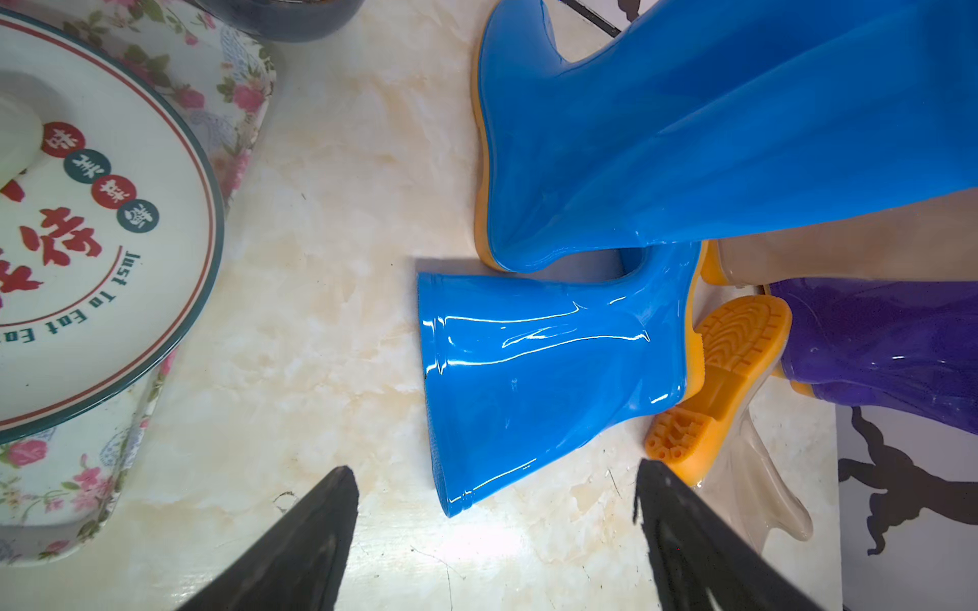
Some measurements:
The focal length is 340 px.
Q: how far in front of the tool tip is the plate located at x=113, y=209, along the approach
(in millimetres) Answer in a sentence.
A: I'd say 129 millimetres.
Q: is the plate left of the jaws
A: Yes
Q: How far ahead of your fingertips is the floral tray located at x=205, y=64, counting only the way the gripper faces? (in millimetres) Tell me briefly.
A: 197 millimetres.
Q: sideways offset the floral tray vs gripper
(in millimetres) Tell me briefly.
A: Estimate: 186 millimetres to the left.
